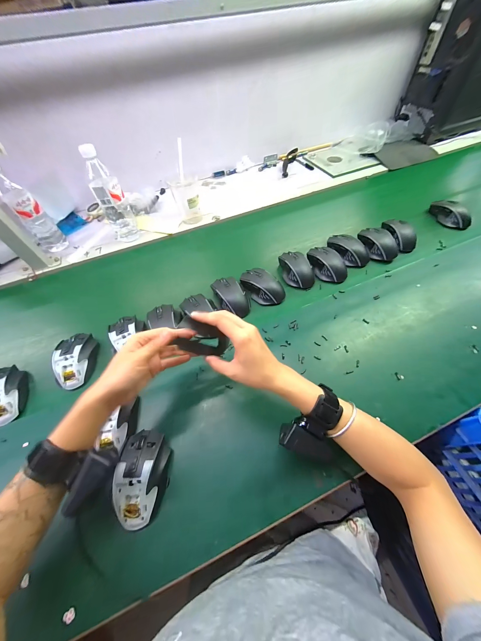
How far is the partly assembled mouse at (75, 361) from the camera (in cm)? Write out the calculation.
Edges: (76, 334), (76, 390)
Physical span ≈ 11.1 cm
Apparent span = 390 − 334 = 56 px
Focal length ≈ 230 px
Depth = focal length × physical span / apparent span = 230 × 11.1 / 56 = 45.6 cm
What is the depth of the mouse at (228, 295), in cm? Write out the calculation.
Edges: (218, 279), (243, 318)
Physical span ≈ 10.6 cm
Apparent span = √((243 − 218)² + (318 − 279)²) = 46 px
Depth = focal length × physical span / apparent span = 230 × 10.6 / 46 = 53.0 cm
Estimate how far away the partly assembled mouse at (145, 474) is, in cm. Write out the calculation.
Edges: (158, 431), (123, 528)
Physical span ≈ 14.9 cm
Apparent span = √((158 − 123)² + (528 − 431)²) = 103 px
Depth = focal length × physical span / apparent span = 230 × 14.9 / 103 = 33.3 cm
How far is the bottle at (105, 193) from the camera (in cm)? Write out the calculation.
Edges: (83, 144), (132, 241)
Physical span ≈ 28.8 cm
Apparent span = √((132 − 83)² + (241 − 144)²) = 109 px
Depth = focal length × physical span / apparent span = 230 × 28.8 / 109 = 60.8 cm
